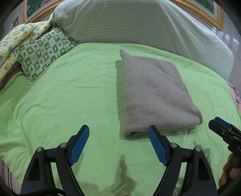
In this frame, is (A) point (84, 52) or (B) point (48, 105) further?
(A) point (84, 52)

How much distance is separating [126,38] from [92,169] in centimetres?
52.2

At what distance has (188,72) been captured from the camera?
1.171ft

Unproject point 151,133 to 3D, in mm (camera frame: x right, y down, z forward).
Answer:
(40, 38, 104)

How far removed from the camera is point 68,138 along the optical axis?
0.608 ft

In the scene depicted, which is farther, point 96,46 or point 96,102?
point 96,46

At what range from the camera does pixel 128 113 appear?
0.189m

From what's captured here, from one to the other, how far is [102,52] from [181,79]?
0.348 meters

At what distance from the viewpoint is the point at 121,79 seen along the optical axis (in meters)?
0.308

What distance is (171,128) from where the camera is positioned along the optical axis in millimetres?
180

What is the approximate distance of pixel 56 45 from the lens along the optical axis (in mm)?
347

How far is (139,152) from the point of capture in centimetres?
17.5

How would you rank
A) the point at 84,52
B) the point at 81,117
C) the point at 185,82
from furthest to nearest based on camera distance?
the point at 84,52, the point at 185,82, the point at 81,117

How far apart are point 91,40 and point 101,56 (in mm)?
162

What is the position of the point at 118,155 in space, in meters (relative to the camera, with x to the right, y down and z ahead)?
(-0.001, 0.112, 0.172)

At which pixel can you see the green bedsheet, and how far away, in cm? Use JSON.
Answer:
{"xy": [68, 98], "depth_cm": 25.5}

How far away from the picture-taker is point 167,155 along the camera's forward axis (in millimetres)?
62

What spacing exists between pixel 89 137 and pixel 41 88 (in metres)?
0.296
